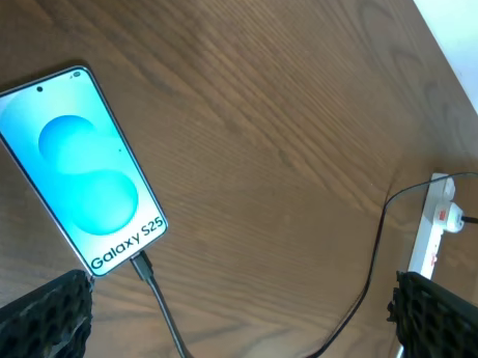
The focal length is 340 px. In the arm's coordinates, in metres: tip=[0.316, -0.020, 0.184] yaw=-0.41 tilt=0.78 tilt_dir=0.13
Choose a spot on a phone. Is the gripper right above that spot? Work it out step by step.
Phone: at (78, 171)
Going straight down, the gripper lands at: (67, 201)
Error right in the image ~ 0.007 m
Error up in the image ~ 0.021 m
Image right, in the arm's axes = (cos(yaw), sin(yaw)) = (cos(-0.41), sin(-0.41)) = (0.917, -0.399)
Image up, in the arm's axes = (-sin(yaw), cos(yaw)) = (0.399, 0.917)
Move = error right * image right + error up * image up = 0.007 * (0.917, -0.399) + 0.021 * (0.399, 0.917) = (0.015, 0.016) m
Target = tip + move = (0.316, -0.020) + (0.015, 0.016) = (0.331, -0.004) m
Distance to move = sqrt(0.015**2 + 0.016**2) = 0.022 m
Lined up (within 0.02 m)? 0.022 >= 0.02, so no
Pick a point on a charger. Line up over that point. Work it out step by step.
Charger: at (143, 265)
Going straight down, the gripper lands at: (67, 201)
Error right in the image ~ 0.059 m
Error up in the image ~ -0.060 m
Image right, in the arm's axes = (cos(yaw), sin(yaw)) = (cos(-0.41), sin(-0.41)) = (0.917, -0.399)
Image up, in the arm's axes = (-sin(yaw), cos(yaw)) = (0.399, 0.917)
Move = error right * image right + error up * image up = 0.059 * (0.917, -0.399) + (-0.060) * (0.399, 0.917) = (0.030, -0.079) m
Target = tip + move = (0.316, -0.020) + (0.030, -0.079) = (0.346, -0.099) m
Distance to move = sqrt(0.030**2 + (-0.079)**2) = 0.085 m
Already lined up (within 0.02 m)? 0.085 >= 0.02, so no
